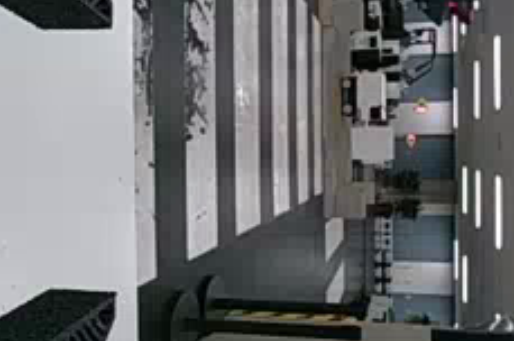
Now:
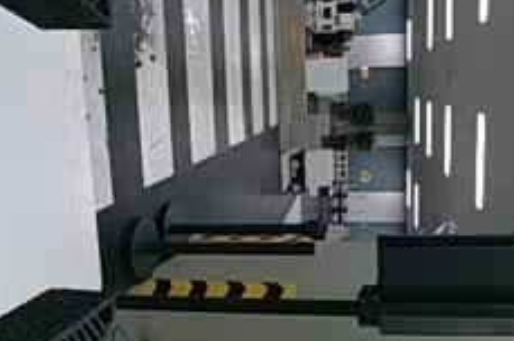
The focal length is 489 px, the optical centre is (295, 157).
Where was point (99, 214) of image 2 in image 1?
[141, 288]
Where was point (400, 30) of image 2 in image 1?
[446, 98]
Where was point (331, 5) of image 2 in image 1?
[376, 75]
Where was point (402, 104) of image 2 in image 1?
[449, 172]
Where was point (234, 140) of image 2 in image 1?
[279, 210]
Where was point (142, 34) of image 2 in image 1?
[194, 108]
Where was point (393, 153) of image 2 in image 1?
[440, 222]
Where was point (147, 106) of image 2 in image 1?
[194, 178]
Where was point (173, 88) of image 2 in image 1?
[221, 159]
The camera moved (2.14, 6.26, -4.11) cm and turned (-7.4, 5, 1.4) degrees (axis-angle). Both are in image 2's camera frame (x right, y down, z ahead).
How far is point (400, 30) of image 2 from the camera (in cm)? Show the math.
In image 1: (446, 98)
Lens distortion: small
With the camera's turn undone = (446, 98) rotated by (7.4, -5, -1.4) degrees = (401, 31)
Parallax in x = 401 - 400 = 1 px, too small to triangulate
Depth by eye ≈ 1330.9 cm
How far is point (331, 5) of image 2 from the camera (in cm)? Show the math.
In image 1: (376, 75)
Lens distortion: small
With the camera's turn undone = (376, 75) rotated by (7.4, -5, -1.4) degrees = (332, 8)
Parallax in y = 8 - 5 = 3 px, too small to triangulate
Depth by eye ≈ 899.2 cm
